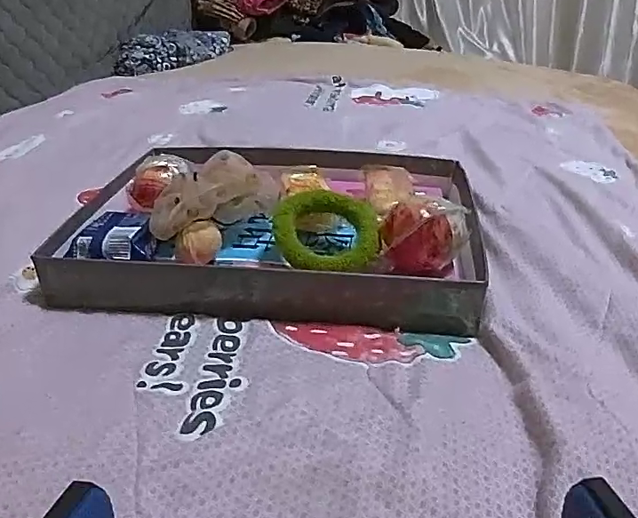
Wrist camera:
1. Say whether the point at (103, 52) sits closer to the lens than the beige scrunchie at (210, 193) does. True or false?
False
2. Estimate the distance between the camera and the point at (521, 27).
2335 mm
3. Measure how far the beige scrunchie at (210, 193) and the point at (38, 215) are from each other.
196 mm
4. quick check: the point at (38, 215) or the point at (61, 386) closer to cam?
The point at (61, 386)
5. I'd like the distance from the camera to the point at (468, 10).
2316 mm
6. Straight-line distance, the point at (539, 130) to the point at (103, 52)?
1033 mm
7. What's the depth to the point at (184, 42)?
1368 mm
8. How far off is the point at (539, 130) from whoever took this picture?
706 mm
